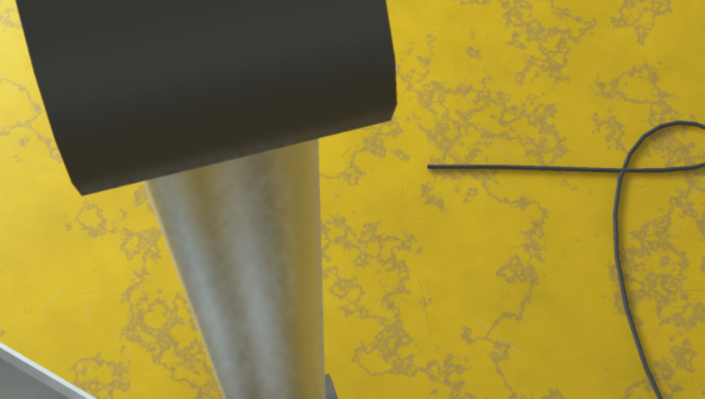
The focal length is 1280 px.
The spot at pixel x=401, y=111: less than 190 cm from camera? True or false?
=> True.
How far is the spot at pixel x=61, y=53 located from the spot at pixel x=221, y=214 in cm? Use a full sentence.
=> The spot at pixel x=61, y=53 and the spot at pixel x=221, y=214 are 9 cm apart.
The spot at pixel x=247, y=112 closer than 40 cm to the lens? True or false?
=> True.
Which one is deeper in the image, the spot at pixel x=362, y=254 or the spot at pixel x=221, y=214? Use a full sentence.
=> Between the spot at pixel x=221, y=214 and the spot at pixel x=362, y=254, the one lying at greater depth is the spot at pixel x=362, y=254.
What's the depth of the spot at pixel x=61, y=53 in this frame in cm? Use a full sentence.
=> The spot at pixel x=61, y=53 appears at a camera distance of 25 cm.
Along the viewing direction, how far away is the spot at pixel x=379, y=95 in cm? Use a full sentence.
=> The spot at pixel x=379, y=95 lies at roughly 27 cm from the camera.
